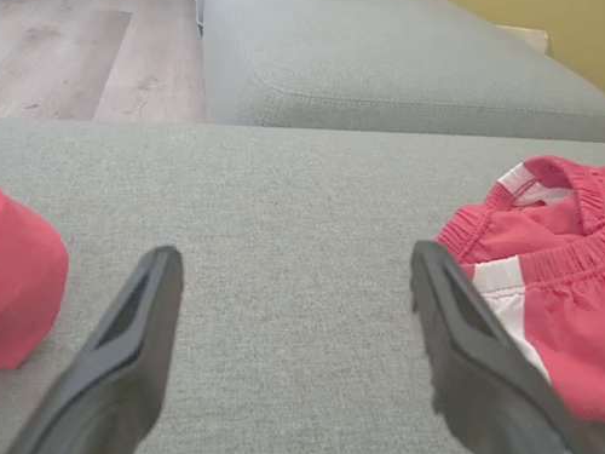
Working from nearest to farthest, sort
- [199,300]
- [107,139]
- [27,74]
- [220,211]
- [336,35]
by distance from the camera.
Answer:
[199,300] < [220,211] < [107,139] < [336,35] < [27,74]

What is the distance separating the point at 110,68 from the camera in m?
1.725

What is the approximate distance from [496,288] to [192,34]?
2.116 meters

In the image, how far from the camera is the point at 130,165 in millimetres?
407

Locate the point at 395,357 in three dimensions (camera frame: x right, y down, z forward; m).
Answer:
(0.042, 0.060, 0.272)

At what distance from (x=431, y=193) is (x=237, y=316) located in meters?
0.189

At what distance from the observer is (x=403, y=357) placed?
27.3cm

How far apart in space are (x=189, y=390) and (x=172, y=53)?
1846 millimetres

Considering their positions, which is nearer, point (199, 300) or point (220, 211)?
point (199, 300)

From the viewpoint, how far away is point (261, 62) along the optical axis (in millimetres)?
794

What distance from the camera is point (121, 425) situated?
76mm

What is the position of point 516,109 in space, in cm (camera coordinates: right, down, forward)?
(28.1, -15.5, 77.8)

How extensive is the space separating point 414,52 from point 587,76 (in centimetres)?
35.5

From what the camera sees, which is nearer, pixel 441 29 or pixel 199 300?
pixel 199 300

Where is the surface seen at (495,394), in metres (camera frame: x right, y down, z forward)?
(0.024, 0.021, 0.075)

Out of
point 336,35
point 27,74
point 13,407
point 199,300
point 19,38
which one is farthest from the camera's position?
point 19,38

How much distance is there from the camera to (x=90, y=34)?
6.607ft

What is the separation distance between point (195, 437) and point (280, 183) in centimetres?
20.5

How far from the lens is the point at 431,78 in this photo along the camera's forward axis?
0.782 m

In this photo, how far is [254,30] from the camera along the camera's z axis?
91.3cm

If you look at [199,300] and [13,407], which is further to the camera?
[199,300]

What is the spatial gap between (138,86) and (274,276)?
1453 millimetres

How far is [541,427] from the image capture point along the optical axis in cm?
6.9
